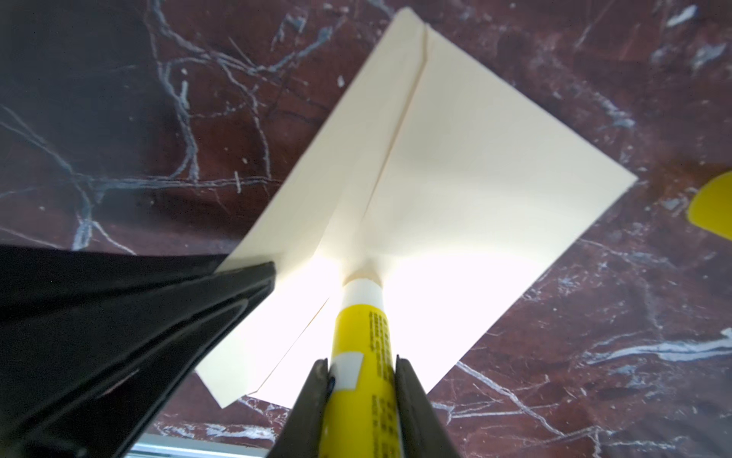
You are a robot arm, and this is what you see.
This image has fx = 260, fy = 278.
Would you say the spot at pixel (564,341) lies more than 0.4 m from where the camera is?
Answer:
no
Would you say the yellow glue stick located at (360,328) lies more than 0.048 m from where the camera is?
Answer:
yes
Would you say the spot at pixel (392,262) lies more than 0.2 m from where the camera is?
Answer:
no
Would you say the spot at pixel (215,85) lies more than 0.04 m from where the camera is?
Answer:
yes
